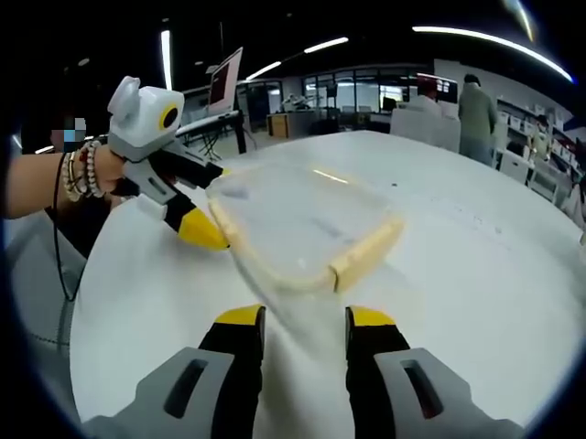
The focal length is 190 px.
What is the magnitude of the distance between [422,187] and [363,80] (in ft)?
18.600

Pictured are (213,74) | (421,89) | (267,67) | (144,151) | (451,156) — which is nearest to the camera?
(144,151)

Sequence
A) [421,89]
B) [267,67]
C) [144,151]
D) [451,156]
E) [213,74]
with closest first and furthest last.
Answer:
[144,151], [451,156], [213,74], [421,89], [267,67]

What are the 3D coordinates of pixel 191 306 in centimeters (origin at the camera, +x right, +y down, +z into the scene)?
(-10.1, 7.8, 14.7)

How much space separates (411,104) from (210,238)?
241.0 centimetres

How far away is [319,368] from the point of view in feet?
0.339

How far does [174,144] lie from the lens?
0.186 metres

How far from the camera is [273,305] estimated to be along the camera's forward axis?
0.493ft

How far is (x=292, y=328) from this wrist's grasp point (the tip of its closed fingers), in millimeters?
31

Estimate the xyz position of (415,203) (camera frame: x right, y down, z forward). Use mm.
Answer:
(179, -30, 266)

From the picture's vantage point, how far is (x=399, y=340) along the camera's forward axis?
0.067 meters

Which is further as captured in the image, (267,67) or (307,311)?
(267,67)

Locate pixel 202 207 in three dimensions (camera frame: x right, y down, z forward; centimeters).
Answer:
(-17.2, -2.7, 30.9)

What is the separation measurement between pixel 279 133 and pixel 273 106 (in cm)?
152.3

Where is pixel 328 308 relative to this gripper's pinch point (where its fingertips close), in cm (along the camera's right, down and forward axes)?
(1.1, 1.4, 1.6)

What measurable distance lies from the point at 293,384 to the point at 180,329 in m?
0.105

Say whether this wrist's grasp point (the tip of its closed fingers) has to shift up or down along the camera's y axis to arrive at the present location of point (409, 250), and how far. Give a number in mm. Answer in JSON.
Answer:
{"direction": "up", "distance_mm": 25}

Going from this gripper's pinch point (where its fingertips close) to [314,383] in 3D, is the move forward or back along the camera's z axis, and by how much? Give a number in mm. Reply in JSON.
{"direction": "back", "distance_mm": 34}

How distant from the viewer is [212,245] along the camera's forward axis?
6.30 inches

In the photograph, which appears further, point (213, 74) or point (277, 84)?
point (277, 84)

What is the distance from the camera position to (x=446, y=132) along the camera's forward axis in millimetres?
813

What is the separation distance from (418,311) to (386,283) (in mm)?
41

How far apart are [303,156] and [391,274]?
42.1 centimetres

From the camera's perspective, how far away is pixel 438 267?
0.528 ft

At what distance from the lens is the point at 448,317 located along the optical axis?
114 mm

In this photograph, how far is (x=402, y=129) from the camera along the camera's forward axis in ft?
3.247

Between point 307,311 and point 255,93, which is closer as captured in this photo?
point 307,311
